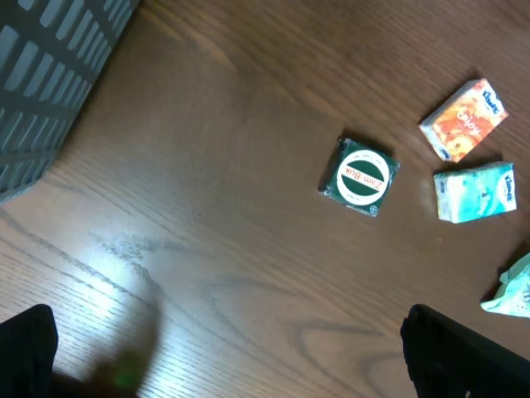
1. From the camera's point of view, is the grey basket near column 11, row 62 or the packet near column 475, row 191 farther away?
The packet
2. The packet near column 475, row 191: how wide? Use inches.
2.0 in
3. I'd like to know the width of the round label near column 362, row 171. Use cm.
5.3 cm
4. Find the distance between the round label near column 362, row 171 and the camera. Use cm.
36.2 cm
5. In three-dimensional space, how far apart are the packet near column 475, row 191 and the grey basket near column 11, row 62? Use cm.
41.4 cm
